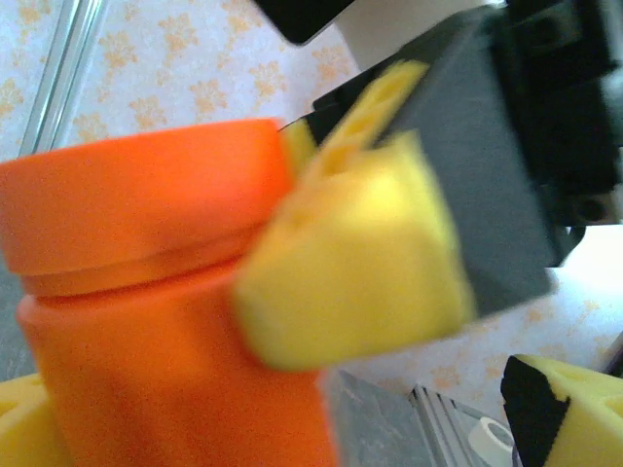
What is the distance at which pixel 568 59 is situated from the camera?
8.7 centimetres

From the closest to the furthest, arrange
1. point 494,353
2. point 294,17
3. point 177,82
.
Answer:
point 294,17 < point 177,82 < point 494,353

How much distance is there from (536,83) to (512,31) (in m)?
0.013

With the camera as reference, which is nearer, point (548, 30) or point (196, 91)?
point (548, 30)

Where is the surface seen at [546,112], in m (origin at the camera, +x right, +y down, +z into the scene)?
(0.057, -0.029, 0.090)

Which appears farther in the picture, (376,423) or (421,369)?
(421,369)

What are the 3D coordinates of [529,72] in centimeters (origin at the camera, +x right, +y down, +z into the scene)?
(5.4, -3.9, 9.2)

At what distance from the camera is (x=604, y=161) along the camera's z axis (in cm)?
8.6

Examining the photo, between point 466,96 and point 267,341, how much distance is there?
5.8cm

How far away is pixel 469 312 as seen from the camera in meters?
0.071

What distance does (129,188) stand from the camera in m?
0.057

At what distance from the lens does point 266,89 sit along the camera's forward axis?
564 millimetres

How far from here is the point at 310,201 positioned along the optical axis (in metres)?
0.064

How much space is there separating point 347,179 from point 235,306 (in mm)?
27

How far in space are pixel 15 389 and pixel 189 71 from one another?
570 millimetres

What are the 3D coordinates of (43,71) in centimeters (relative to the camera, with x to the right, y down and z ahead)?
(-37.2, -23.0, 53.5)

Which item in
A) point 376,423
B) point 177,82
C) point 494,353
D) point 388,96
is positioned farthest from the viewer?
point 494,353

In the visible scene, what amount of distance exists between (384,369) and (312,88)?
0.487m

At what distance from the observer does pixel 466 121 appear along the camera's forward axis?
72 millimetres

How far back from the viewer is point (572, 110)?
0.087 m

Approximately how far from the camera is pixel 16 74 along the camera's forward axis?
0.496 metres

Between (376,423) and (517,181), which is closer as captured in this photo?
(517,181)

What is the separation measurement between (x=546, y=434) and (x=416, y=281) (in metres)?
0.046
